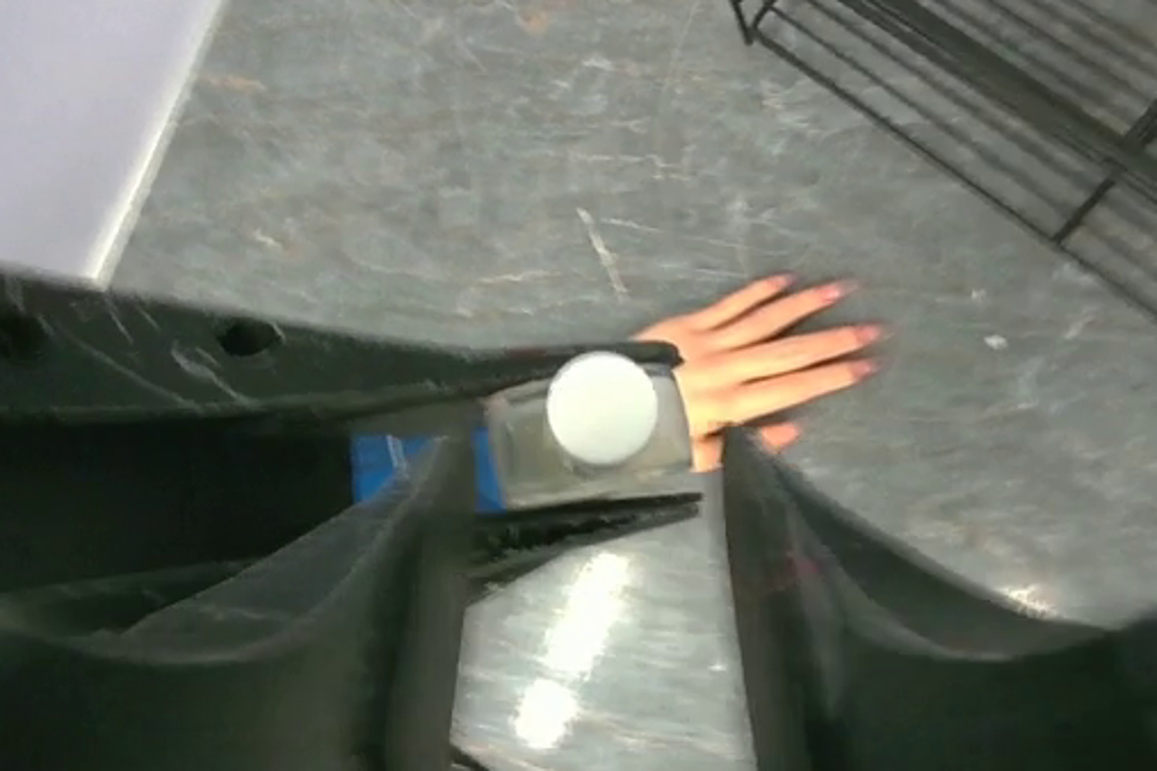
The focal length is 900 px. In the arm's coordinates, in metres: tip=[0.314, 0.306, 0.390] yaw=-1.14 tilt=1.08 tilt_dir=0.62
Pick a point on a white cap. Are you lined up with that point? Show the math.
White cap: at (603, 407)
Spot straight below the gripper: (600, 443)
Error right in the picture ≈ 0.008 m
Error up in the picture ≈ 0.004 m
Picture right, in the arm's axes = (cos(yaw), sin(yaw)) = (cos(-1.14), sin(-1.14)) = (0.418, -0.909)
Picture up, in the arm's axes = (-sin(yaw), cos(yaw)) = (0.909, 0.418)
Move = error right · picture right + error up · picture up = 0.008 · (0.418, -0.909) + 0.004 · (0.909, 0.418) = (0.007, -0.006) m
New position = tip + move = (0.314, 0.306) + (0.007, -0.006) = (0.321, 0.300) m
Length of the move = √(0.007² + (-0.006)²) = 0.009 m
Lined up (within 0.02 m)? 0.009 < 0.02, so yes
